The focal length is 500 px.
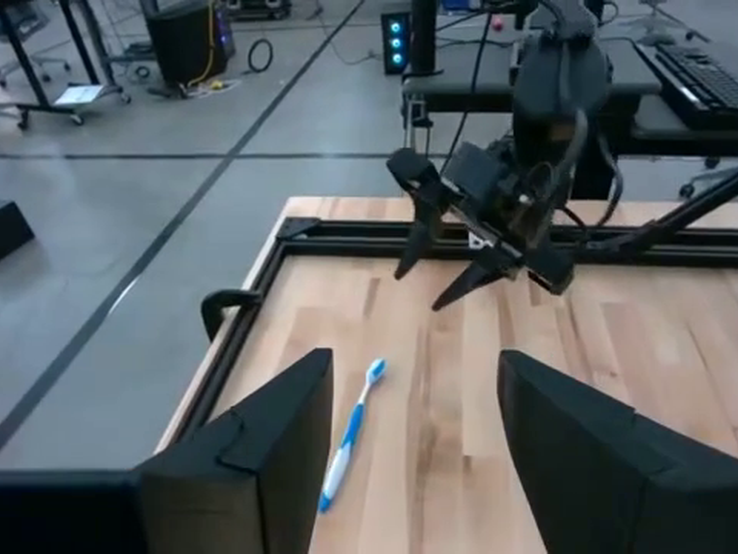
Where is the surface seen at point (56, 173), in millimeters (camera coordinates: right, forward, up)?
(-1949, 3084, 646)

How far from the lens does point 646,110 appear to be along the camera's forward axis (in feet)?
3.155

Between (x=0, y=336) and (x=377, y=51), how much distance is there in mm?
3949

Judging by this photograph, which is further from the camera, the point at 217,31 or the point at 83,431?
the point at 217,31

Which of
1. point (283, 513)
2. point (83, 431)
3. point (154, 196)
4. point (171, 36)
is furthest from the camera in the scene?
point (171, 36)

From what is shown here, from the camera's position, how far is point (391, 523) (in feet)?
1.431

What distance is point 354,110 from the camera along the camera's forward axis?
3.579 meters

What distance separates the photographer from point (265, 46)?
196.29 inches

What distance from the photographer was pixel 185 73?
13.422 ft

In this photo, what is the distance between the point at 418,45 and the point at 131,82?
4258mm

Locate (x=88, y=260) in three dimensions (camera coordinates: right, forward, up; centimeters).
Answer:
(-130.7, 230.7, 7.5)

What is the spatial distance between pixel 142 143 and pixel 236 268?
68.25 inches

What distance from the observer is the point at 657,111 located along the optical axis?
952 millimetres

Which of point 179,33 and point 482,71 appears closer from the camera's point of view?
point 482,71

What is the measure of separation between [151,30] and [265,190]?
2098 mm

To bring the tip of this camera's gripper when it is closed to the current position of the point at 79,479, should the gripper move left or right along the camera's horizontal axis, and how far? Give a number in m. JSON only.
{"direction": "left", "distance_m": 0.031}

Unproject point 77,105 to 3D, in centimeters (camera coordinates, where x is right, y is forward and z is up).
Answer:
(-217.1, 369.0, 127.6)

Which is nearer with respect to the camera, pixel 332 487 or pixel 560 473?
pixel 560 473

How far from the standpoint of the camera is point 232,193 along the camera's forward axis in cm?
272.6

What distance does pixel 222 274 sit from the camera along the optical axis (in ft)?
7.038

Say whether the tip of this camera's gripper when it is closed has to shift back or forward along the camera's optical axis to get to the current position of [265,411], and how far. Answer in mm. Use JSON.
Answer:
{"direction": "back", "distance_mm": 34}

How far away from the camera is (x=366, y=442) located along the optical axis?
50.3 centimetres

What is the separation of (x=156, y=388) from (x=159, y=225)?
3.653ft

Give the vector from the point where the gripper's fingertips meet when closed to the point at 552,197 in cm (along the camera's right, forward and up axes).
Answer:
(13.7, 29.1, 8.4)

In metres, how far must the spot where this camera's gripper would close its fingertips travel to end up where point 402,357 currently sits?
0.489

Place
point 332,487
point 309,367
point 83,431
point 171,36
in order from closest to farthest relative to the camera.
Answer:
point 309,367, point 332,487, point 83,431, point 171,36

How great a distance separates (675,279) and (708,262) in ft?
0.194
